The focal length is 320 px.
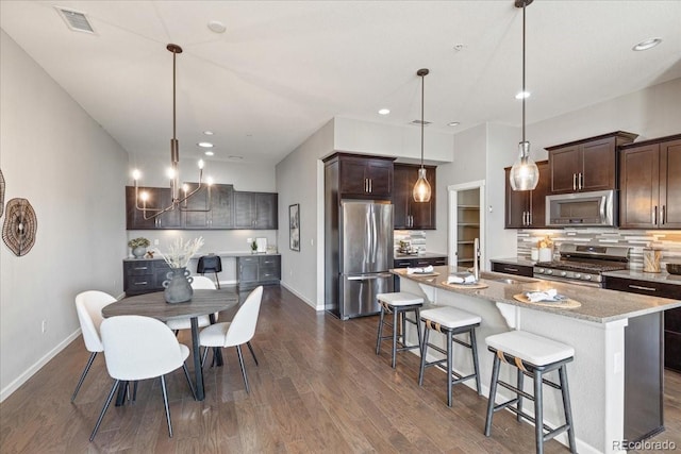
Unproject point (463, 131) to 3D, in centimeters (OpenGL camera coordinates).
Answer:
(205, 159, -541)

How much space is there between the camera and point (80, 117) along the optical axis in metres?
4.17

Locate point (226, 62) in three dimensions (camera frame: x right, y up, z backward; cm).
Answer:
(-108, 156, -307)

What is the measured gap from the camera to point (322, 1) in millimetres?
2262

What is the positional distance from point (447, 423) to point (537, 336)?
34.7 inches

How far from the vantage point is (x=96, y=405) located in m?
2.56

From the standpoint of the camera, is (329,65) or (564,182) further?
(564,182)

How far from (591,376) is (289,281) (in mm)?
5583

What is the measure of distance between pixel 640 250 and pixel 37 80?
6633 millimetres

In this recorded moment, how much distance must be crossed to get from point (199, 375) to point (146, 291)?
479 centimetres

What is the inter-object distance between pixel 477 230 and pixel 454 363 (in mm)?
4024

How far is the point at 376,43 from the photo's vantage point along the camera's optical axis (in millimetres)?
2773

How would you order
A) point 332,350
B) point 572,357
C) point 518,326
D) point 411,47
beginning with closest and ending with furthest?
point 572,357 < point 518,326 < point 411,47 < point 332,350

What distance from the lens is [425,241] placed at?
6375 millimetres

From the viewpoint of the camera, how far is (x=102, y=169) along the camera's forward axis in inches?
199

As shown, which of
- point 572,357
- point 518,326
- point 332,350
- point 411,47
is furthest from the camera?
point 332,350

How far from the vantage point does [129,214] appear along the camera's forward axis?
6617 millimetres

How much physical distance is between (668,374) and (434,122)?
12.8 feet

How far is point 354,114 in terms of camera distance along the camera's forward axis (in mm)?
4555

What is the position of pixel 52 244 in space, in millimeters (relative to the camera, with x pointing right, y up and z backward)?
(-3042, -180, -3434)

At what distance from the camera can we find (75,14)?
2.38m

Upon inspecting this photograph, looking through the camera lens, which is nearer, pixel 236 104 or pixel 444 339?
pixel 444 339
